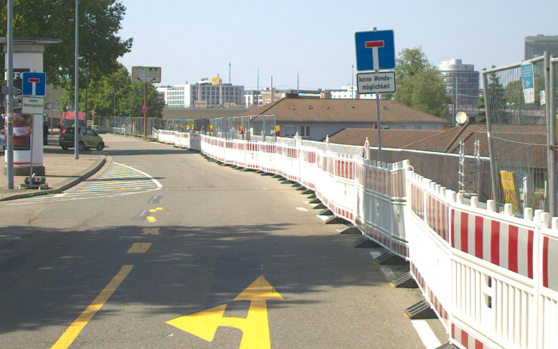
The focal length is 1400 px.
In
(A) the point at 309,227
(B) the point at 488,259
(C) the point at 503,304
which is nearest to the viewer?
(C) the point at 503,304

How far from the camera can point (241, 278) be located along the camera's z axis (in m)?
14.6

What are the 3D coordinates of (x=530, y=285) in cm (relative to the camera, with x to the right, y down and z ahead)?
(133, 58, 745)

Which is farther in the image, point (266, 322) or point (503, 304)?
point (266, 322)

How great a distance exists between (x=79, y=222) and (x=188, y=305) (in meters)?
11.2

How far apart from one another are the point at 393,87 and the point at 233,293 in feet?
27.7

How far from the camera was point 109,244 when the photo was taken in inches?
745

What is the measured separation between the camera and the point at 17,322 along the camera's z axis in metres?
11.7

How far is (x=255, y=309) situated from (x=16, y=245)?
764 cm

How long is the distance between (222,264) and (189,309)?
3727 millimetres

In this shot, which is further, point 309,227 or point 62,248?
point 309,227

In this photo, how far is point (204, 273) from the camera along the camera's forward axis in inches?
592

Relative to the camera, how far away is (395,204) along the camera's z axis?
53.8 ft

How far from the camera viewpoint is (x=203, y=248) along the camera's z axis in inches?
709

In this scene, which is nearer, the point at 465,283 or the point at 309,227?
the point at 465,283

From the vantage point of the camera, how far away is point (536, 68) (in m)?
10.0

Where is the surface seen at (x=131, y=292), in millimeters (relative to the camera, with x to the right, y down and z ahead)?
(-1423, 1129, 13561)

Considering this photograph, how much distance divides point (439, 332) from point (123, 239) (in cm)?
948

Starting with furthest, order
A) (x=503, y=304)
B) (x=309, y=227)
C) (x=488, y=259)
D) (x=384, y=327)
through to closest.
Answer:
1. (x=309, y=227)
2. (x=384, y=327)
3. (x=488, y=259)
4. (x=503, y=304)

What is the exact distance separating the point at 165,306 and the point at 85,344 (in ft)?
6.58

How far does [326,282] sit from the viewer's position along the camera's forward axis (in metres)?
14.1

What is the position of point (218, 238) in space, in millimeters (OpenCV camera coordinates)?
(-833, 871, 19456)

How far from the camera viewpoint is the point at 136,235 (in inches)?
802
